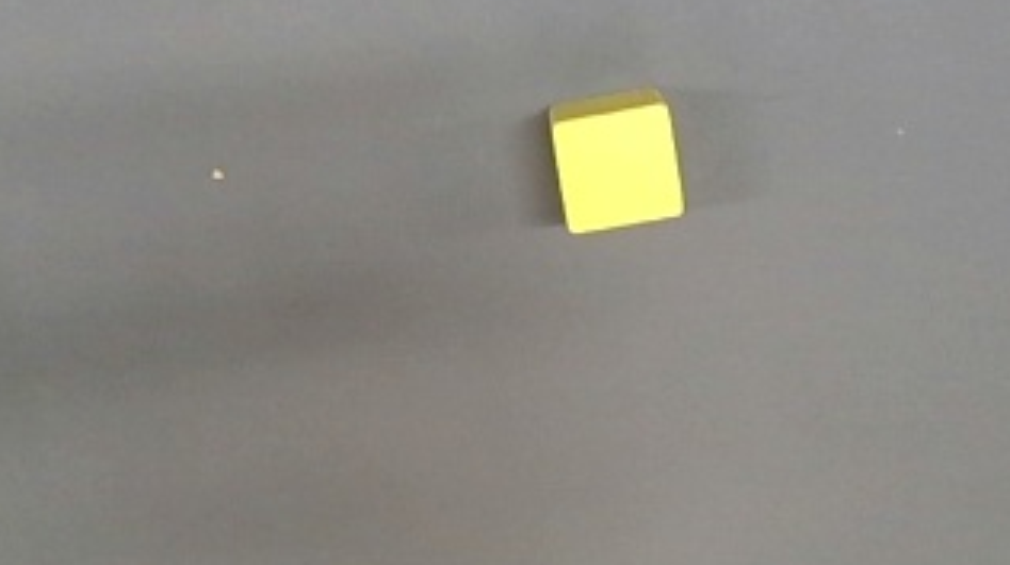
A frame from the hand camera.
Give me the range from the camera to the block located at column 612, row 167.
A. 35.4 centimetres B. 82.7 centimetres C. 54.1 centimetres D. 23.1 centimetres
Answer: C.
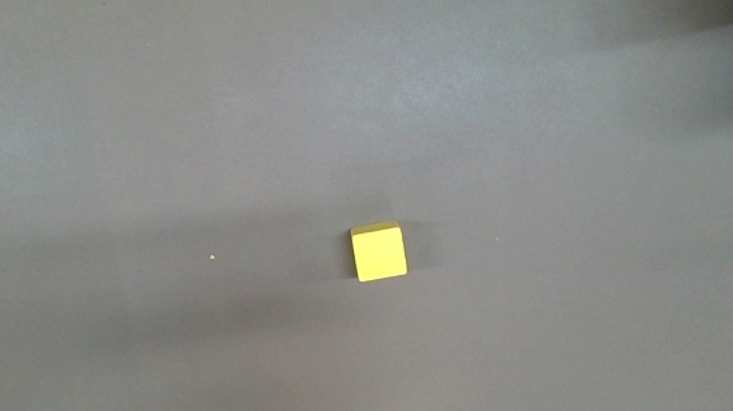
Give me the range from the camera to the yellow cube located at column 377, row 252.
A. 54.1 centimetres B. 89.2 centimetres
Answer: A.
